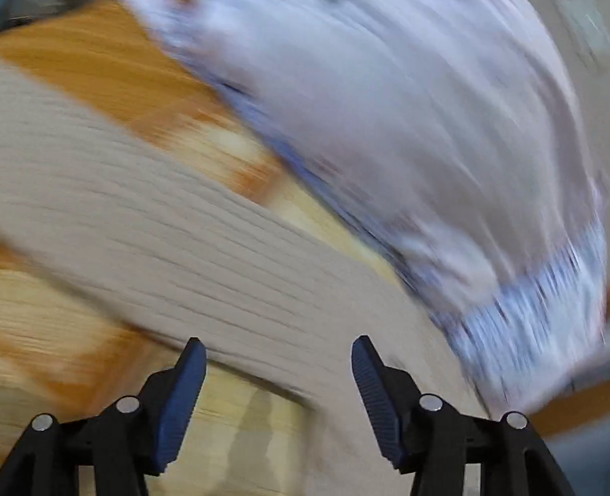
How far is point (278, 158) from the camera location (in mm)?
300

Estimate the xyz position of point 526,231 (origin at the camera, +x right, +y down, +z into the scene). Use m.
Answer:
(0.275, -0.025, 0.315)

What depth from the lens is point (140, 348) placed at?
0.440ft

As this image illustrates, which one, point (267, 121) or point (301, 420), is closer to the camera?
point (301, 420)

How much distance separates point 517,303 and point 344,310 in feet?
1.114

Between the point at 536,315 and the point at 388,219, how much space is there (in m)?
0.337

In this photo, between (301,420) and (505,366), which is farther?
(505,366)

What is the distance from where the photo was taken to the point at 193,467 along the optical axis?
0.119 meters

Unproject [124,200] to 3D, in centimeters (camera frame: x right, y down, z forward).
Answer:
(-10.3, -2.9, 15.7)

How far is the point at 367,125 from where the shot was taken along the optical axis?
9.67 inches

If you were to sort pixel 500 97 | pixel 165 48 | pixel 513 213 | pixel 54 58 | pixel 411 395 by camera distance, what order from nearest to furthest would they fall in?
pixel 411 395 < pixel 54 58 < pixel 500 97 < pixel 165 48 < pixel 513 213

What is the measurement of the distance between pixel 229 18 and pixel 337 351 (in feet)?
0.974

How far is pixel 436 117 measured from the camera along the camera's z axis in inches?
9.13

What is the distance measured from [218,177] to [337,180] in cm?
11.9

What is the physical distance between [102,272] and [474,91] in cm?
29.8

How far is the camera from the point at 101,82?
0.173 m

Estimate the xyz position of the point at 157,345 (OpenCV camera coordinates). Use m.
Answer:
(-0.075, 0.049, 0.142)

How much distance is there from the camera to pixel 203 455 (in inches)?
4.95

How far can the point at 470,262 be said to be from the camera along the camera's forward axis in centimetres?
34.9

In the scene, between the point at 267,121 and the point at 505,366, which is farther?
the point at 505,366

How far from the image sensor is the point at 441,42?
0.197m

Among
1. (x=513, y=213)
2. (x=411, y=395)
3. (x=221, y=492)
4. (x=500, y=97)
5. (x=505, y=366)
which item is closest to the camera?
(x=411, y=395)

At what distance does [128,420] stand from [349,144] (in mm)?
255
